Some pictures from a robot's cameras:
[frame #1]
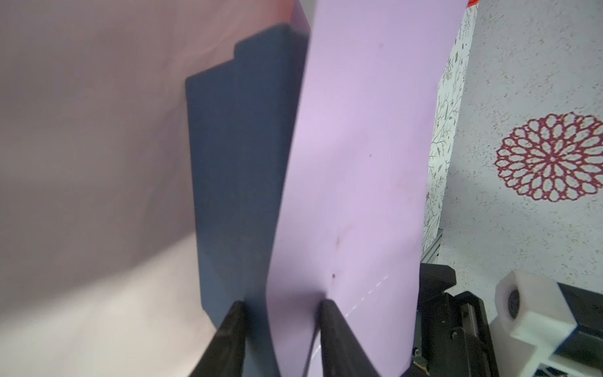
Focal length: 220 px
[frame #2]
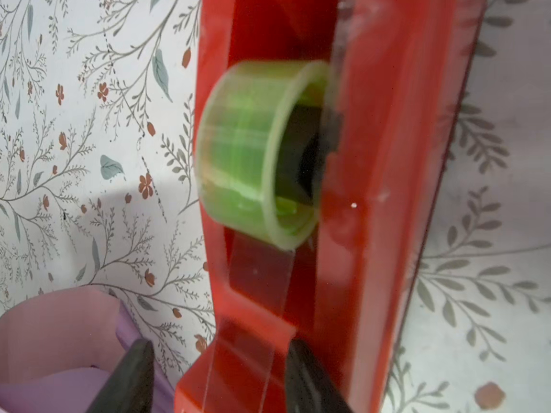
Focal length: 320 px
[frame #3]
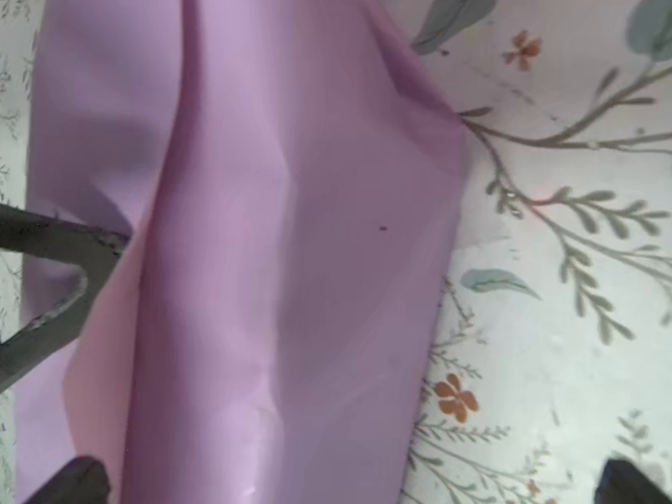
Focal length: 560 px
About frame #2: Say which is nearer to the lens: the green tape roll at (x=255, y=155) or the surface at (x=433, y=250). the green tape roll at (x=255, y=155)
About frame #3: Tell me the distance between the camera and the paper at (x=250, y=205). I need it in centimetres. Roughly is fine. 11cm
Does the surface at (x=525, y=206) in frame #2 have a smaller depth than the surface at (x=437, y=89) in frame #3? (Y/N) Y
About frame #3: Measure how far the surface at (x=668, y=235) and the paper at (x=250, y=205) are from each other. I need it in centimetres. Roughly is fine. 10cm
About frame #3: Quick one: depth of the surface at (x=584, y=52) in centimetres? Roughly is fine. 14cm
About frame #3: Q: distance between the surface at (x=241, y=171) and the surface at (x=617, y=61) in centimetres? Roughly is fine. 10cm
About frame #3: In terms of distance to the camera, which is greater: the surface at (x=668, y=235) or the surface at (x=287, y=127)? the surface at (x=668, y=235)
